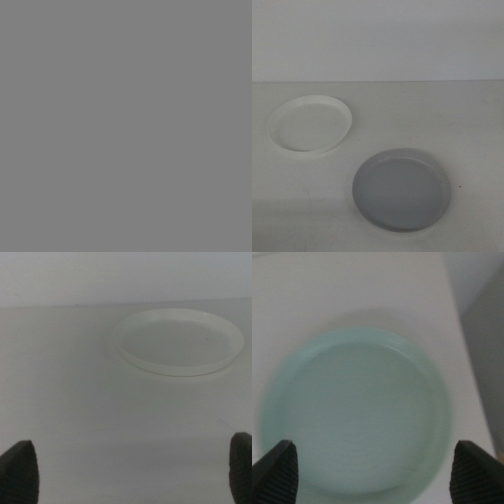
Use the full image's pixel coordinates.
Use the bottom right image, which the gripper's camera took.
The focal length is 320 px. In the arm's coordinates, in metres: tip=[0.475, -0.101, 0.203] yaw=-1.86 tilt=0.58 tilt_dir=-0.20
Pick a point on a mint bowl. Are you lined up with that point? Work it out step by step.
Mint bowl: at (356, 414)
Spot straight below the gripper: (375, 458)
Offset right in the picture ≈ -0.018 m
Offset up in the picture ≈ 0.043 m
Picture right, in the arm's axes = (cos(yaw), sin(yaw)) = (cos(-1.86), sin(-1.86)) = (-0.285, -0.958)
Picture up, in the arm's axes = (-sin(yaw), cos(yaw)) = (0.958, -0.285)
Move = offset right × picture right + offset up × picture up = -0.018 × (-0.285, -0.958) + 0.043 × (0.958, -0.285) = (0.046, 0.005) m
Goal = tip + move = (0.475, -0.101) + (0.046, 0.005) = (0.521, -0.096) m
Length of the move = √(0.046² + 0.005²) = 0.046 m
Lined up (within 0.02 m)? 0.046 ≥ 0.02, so no
